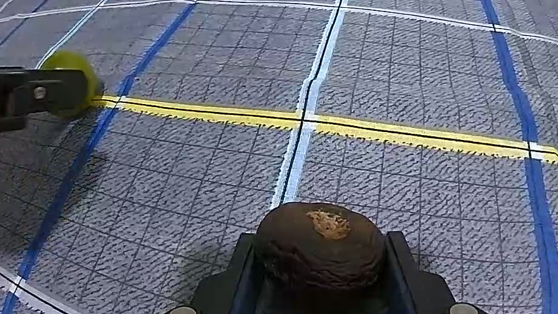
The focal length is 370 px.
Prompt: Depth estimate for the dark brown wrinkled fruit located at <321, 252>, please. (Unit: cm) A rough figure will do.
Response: roughly 10 centimetres

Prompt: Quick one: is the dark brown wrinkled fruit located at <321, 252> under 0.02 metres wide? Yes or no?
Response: no

